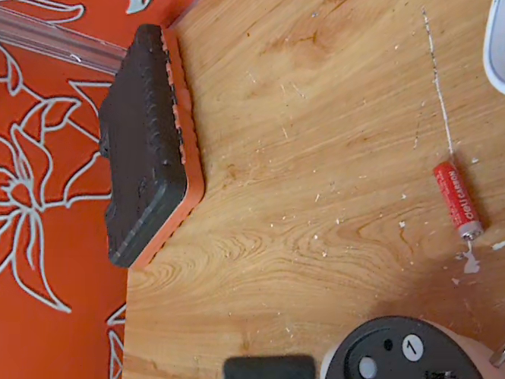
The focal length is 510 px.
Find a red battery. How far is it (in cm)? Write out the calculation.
Position in the image: (449, 178)
Edge pixels: (441, 163), (475, 238)
Size in the image = sqrt((475 - 441)**2 + (238 - 163)**2) = 82 px
Real size ~ 4.9 cm
Depth = focal length * real size / size in the image = 510 * 4.9 / 82 = 30.5 cm
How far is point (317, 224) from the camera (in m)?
0.435
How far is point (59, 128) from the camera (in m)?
0.827
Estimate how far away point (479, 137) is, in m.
0.319
